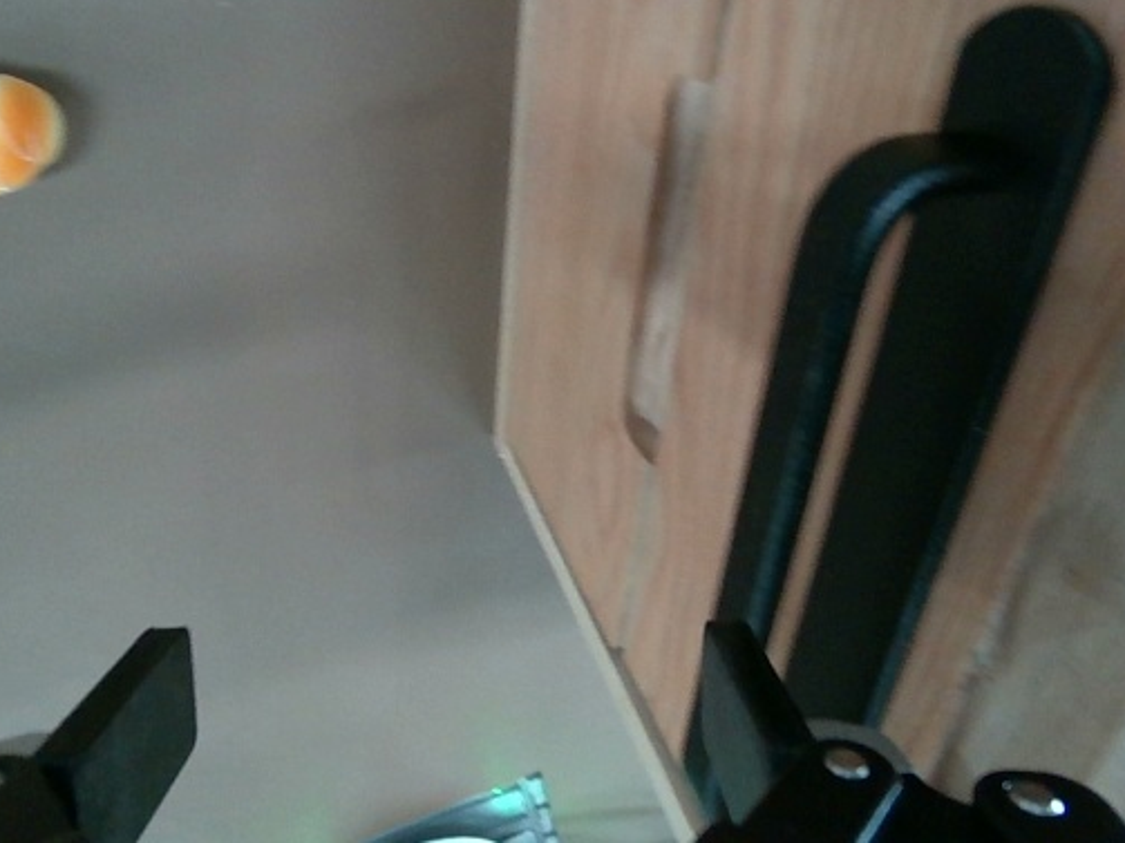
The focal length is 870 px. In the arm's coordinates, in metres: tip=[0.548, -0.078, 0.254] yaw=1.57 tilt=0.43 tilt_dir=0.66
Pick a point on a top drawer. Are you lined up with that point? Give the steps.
Top drawer: pixel (1108, 215)
Going straight down, the gripper lands at: (316, 172)
Gap right in the image ≈ 0.103 m
Gap up in the image ≈ 0.073 m, after correcting for the viewing angle (in raw pixels, the point is below the landing spot)
Image right, in the arm's axes = (cos(yaw), sin(yaw)) = (cos(1.57), sin(1.57)) = (0.001, 1.000)
Image up, in the arm's axes = (-sin(yaw), cos(yaw)) = (-1.000, 0.001)
Move = gap right * image right + gap up * image up = 0.103 * (0.001, 1.000) + 0.073 * (-1.000, 0.001) = (-0.073, 0.103) m
Goal = tip + move = (0.548, -0.078) + (-0.073, 0.103) = (0.475, 0.025) m
Distance to move = sqrt((-0.073)^2 + 0.103^2) = 0.126 m
Lined up (within 0.02 m)? 0.126 >= 0.02, so no
